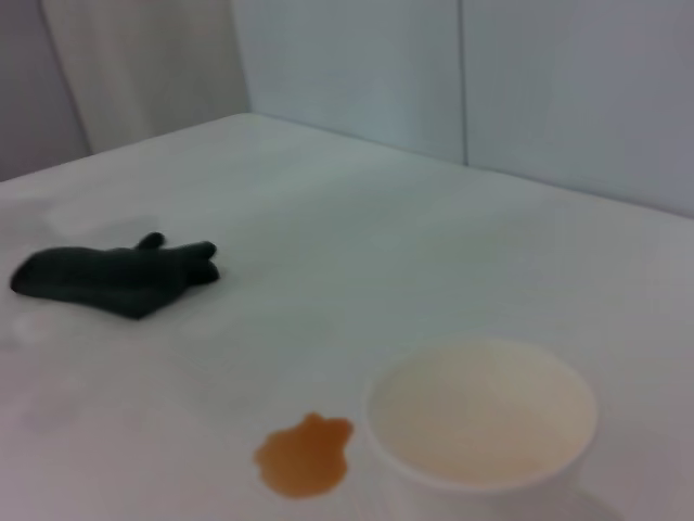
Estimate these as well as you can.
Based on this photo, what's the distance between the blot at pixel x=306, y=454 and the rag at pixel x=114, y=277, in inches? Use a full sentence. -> The actual distance between the blot at pixel x=306, y=454 and the rag at pixel x=114, y=277 is close to 8.1 in.
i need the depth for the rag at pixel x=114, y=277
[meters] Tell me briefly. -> The depth of the rag at pixel x=114, y=277 is 0.446 m.
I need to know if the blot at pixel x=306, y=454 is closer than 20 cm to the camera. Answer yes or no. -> No.
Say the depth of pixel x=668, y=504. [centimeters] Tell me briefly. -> The z-distance from the camera to pixel x=668, y=504 is 27.2 cm.
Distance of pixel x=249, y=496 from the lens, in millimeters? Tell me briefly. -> The depth of pixel x=249, y=496 is 299 mm.
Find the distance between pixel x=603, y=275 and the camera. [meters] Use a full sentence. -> From where the picture was taken, pixel x=603, y=275 is about 0.432 m away.
